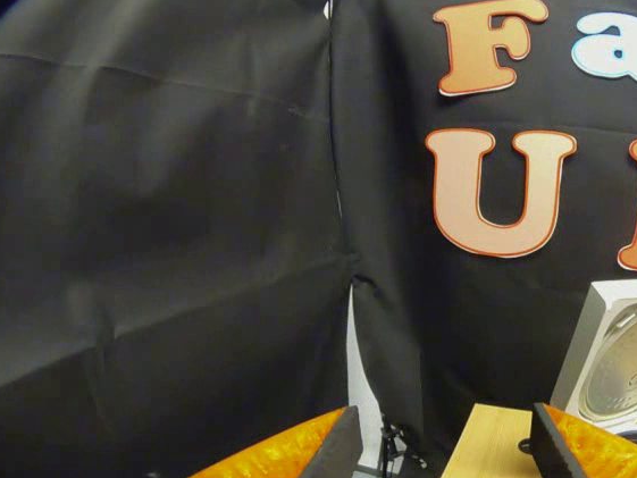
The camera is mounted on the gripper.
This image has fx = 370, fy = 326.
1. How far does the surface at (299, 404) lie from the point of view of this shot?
The depth of the surface at (299, 404) is 29.9 inches.
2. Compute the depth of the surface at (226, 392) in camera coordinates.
The distance from the camera to the surface at (226, 392) is 23.0 inches.
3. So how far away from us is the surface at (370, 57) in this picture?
In camera coordinates, the surface at (370, 57) has a depth of 35.3 inches.
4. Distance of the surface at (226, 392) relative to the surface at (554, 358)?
The direct distance between the surface at (554, 358) and the surface at (226, 392) works out to 27.9 inches.
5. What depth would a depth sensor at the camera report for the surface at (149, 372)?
The depth of the surface at (149, 372) is 18.4 inches.
